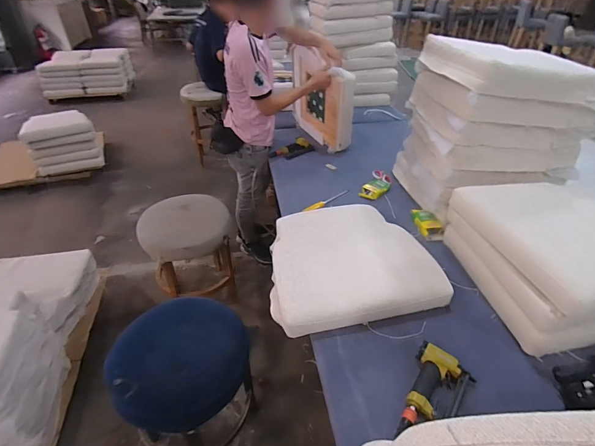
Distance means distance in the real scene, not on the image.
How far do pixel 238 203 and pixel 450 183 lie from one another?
137.0cm

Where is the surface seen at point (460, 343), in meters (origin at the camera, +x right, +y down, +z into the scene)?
(0.449, 0.331, 0.931)

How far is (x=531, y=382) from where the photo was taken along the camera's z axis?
84.8cm

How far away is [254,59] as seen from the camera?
1.57 m

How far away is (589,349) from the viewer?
3.037 ft

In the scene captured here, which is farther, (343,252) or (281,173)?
(281,173)

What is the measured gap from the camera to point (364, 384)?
0.86 metres

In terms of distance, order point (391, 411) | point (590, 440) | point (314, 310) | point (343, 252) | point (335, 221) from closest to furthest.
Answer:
point (590, 440), point (391, 411), point (314, 310), point (343, 252), point (335, 221)

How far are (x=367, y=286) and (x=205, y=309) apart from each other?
0.56 m

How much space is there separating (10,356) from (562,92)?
7.040 feet

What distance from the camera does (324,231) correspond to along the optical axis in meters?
1.26

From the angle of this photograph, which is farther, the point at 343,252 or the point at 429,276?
the point at 343,252

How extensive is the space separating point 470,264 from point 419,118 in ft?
2.23

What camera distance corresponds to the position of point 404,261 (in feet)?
3.62

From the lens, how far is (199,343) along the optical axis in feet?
3.69

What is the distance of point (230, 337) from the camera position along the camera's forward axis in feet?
3.90

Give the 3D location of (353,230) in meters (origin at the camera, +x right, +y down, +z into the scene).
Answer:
(0.204, 0.028, 1.259)

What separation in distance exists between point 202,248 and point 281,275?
86.7 centimetres

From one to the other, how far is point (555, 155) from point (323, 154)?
1.09 metres

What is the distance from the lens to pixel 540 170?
128.6 cm

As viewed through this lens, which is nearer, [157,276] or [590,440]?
[590,440]

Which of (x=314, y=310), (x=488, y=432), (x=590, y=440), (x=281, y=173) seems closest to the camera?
(x=590, y=440)

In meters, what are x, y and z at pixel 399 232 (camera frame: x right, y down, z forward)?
(0.359, 0.035, 1.209)
